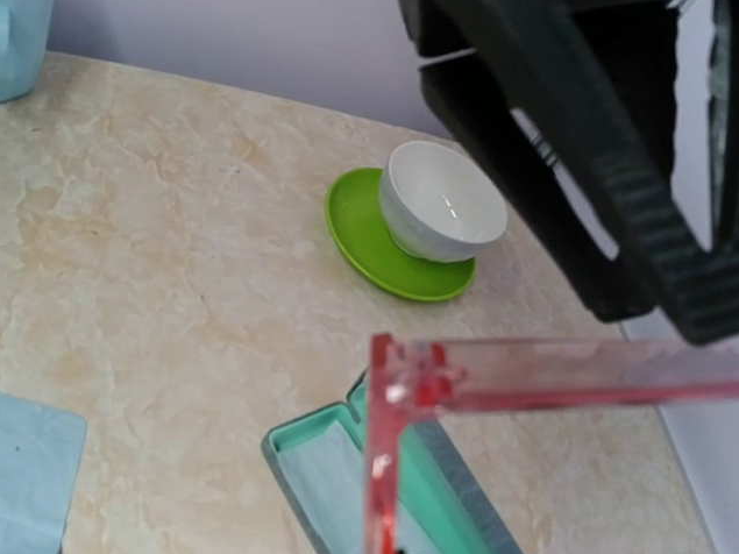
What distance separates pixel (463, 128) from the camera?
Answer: It's roughly 14.2 cm from the lens.
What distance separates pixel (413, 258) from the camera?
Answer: It's roughly 53.1 cm from the lens.
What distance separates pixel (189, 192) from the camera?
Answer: It's roughly 46.6 cm from the lens.
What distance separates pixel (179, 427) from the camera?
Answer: It's roughly 35.0 cm from the lens.
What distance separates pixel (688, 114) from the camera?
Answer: It's roughly 60.7 cm from the lens.
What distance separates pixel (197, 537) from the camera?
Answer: It's roughly 31.6 cm from the lens.
